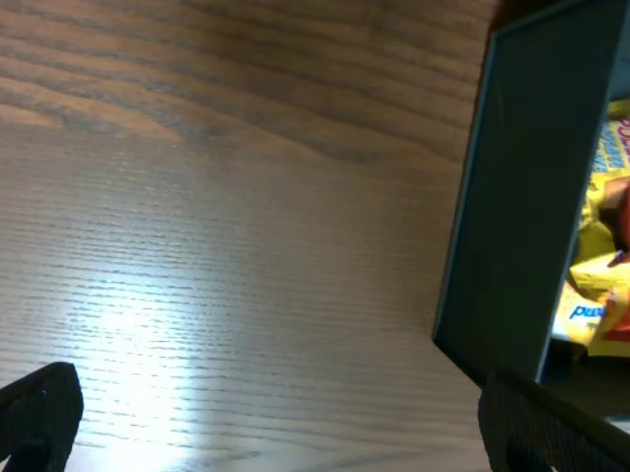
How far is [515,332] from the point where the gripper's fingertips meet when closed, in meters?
0.148

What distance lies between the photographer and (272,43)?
0.710 ft

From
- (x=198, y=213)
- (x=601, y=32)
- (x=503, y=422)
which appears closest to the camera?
(x=503, y=422)

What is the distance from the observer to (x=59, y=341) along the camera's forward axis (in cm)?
21.9

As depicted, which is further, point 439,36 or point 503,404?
point 439,36

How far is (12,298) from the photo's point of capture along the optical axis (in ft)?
0.687

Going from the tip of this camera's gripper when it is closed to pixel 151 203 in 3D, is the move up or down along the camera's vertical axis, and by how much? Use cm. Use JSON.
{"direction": "up", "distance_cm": 5.1}

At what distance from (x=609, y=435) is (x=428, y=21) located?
22.0cm

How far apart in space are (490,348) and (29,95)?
0.847 feet

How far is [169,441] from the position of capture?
0.244 m

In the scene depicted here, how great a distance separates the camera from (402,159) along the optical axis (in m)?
0.244

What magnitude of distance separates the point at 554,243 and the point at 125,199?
0.201m

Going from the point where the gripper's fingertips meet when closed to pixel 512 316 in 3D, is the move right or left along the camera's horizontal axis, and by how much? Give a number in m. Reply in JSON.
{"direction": "right", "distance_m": 0.100}

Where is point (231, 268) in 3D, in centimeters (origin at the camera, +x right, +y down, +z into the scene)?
(-4.7, 1.8, 23.3)

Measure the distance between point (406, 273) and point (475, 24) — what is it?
0.468 feet

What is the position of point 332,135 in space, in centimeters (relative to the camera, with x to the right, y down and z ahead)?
(0.9, -5.4, 23.2)

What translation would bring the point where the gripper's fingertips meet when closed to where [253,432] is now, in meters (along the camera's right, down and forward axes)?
(-0.028, 0.085, 0.160)

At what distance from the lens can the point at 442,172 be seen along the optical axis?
0.822 feet

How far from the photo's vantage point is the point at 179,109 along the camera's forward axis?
21.2 cm

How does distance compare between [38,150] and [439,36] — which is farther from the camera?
[439,36]

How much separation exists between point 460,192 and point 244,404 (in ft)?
0.582

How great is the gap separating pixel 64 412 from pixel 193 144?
156mm

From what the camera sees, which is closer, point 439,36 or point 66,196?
point 66,196

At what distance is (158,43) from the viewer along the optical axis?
204 mm

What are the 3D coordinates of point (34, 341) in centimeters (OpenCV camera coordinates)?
(-15.1, 5.7, 21.6)

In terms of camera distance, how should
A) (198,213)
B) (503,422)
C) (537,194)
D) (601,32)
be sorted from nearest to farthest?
1. (503,422)
2. (601,32)
3. (537,194)
4. (198,213)

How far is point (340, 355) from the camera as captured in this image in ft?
0.847
